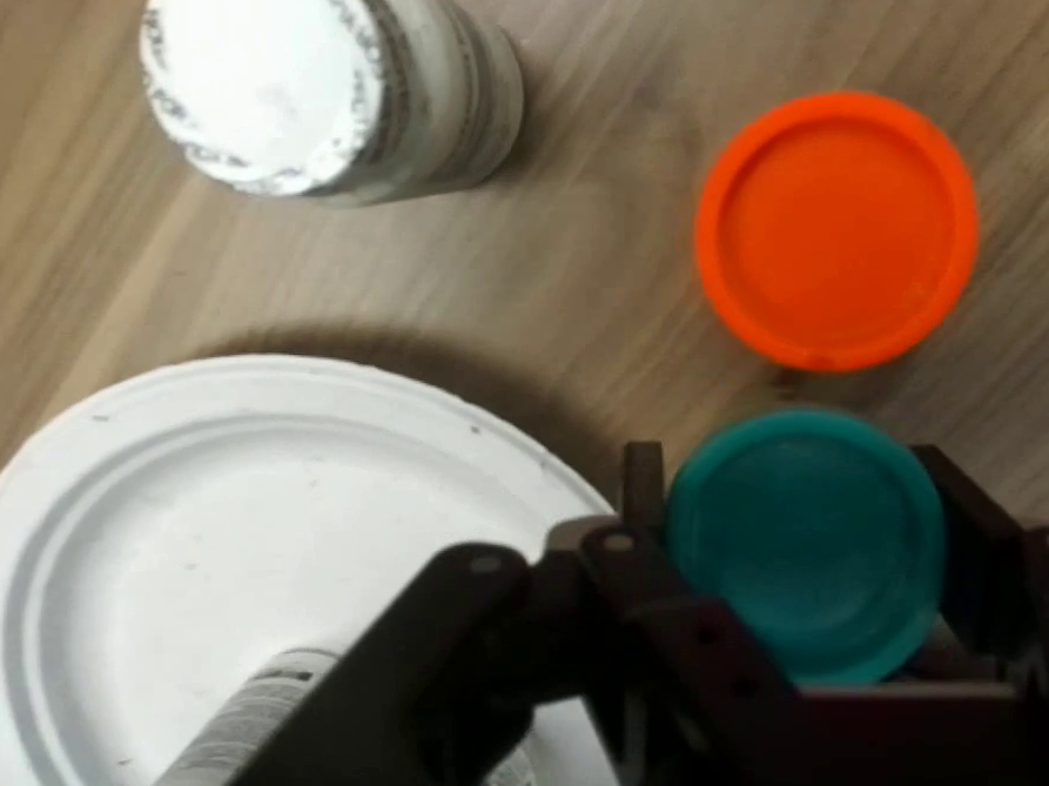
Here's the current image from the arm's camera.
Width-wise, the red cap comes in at 5.0 centimetres.
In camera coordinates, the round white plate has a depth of 24.7 centimetres.
